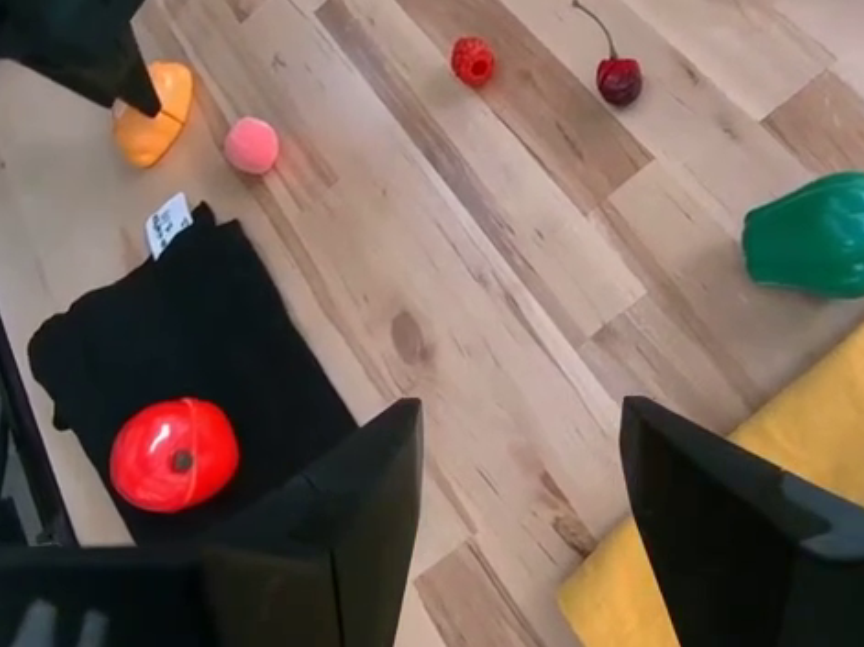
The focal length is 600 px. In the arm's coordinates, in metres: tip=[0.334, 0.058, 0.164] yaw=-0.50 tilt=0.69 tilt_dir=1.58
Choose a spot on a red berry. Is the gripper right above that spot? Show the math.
Red berry: pixel (472, 61)
Spot straight below the gripper: (645, 446)
Error right in the image ≈ -0.073 m
Error up in the image ≈ 0.200 m
Image right, in the arm's axes = (cos(yaw), sin(yaw)) = (cos(-0.50), sin(-0.50)) = (0.878, -0.479)
Image up, in the arm's axes = (-sin(yaw), cos(yaw)) = (0.479, 0.878)
Move = error right × image right + error up × image up = -0.073 × (0.878, -0.479) + 0.200 × (0.479, 0.878) = (0.032, 0.211) m
Target = tip + move = (0.334, 0.058) + (0.032, 0.211) = (0.366, 0.269) m
Distance to move = √(0.032² + 0.211²) = 0.213 m
Lined up (within 0.02 m)? 0.213 ≥ 0.02, so no
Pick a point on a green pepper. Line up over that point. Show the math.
Green pepper: pixel (828, 231)
Spot straight below the gripper: (645, 446)
Error right in the image ≈ 0.076 m
Error up in the image ≈ 0.076 m
Image right, in the arm's axes = (cos(yaw), sin(yaw)) = (cos(-0.50), sin(-0.50)) = (0.878, -0.479)
Image up, in the arm's axes = (-sin(yaw), cos(yaw)) = (0.479, 0.878)
Move = error right × image right + error up × image up = 0.076 × (0.878, -0.479) + 0.076 × (0.479, 0.878) = (0.103, 0.030) m
Target = tip + move = (0.334, 0.058) + (0.103, 0.030) = (0.437, 0.088) m
Distance to move = √(0.103² + 0.030²) = 0.107 m
Lined up before moving (within 0.02 m)? 0.107 ≥ 0.02, so no
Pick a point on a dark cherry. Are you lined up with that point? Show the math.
Dark cherry: pixel (619, 77)
Spot straight below the gripper: (645, 446)
Error right in the image ≈ 0.001 m
Error up in the image ≈ 0.175 m
Image right, in the arm's axes = (cos(yaw), sin(yaw)) = (cos(-0.50), sin(-0.50)) = (0.878, -0.479)
Image up, in the arm's axes = (-sin(yaw), cos(yaw)) = (0.479, 0.878)
Move = error right × image right + error up × image up = 0.001 × (0.878, -0.479) + 0.175 × (0.479, 0.878) = (0.085, 0.153) m
Target = tip + move = (0.334, 0.058) + (0.085, 0.153) = (0.419, 0.211) m
Distance to move = √(0.085² + 0.153²) = 0.175 m
Lined up (within 0.02 m)? 0.175 ≥ 0.02, so no
